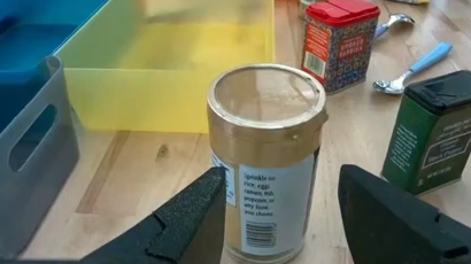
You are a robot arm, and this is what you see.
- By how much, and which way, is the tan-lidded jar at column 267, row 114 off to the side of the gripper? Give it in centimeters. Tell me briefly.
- Best guess: 0.2 centimeters to the left.
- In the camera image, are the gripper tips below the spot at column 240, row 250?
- No.
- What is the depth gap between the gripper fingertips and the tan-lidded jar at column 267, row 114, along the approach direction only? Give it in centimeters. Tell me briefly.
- Looks like 6.7 centimeters.
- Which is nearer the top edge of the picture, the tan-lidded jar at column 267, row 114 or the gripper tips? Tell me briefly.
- The tan-lidded jar at column 267, row 114 is nearer the top of the picture than the gripper tips.
